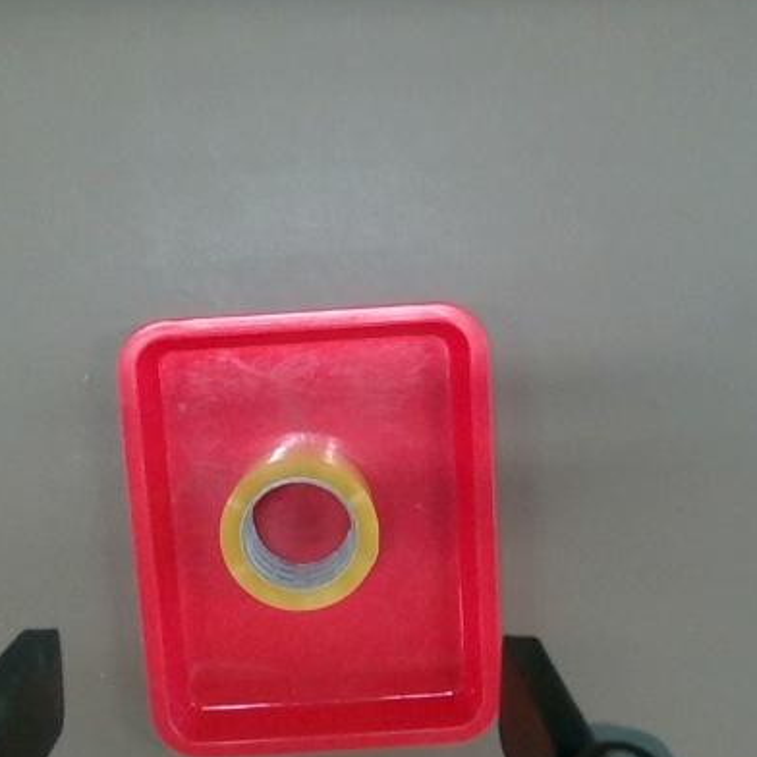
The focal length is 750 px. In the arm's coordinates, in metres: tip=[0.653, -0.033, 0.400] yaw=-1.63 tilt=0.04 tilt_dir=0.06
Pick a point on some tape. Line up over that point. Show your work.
Tape: pixel (290, 586)
Spot straight below the gripper: (320, 421)
Error right in the picture ≈ -0.022 m
Error up in the picture ≈ -0.113 m
Picture right, in the arm's axes = (cos(yaw), sin(yaw)) = (cos(-1.63), sin(-1.63)) = (-0.059, -0.998)
Picture up, in the arm's axes = (-sin(yaw), cos(yaw)) = (0.998, -0.059)
Move = error right × picture right + error up × picture up = -0.022 × (-0.059, -0.998) + (-0.113) × (0.998, -0.059) = (-0.111, 0.029) m
Target = tip + move = (0.653, -0.033) + (-0.111, 0.029) = (0.542, -0.004) m
Length of the move = √((-0.111)² + 0.029²) = 0.115 m
Lined up to begin with (within 0.02 m)? 0.115 ≥ 0.02, so no
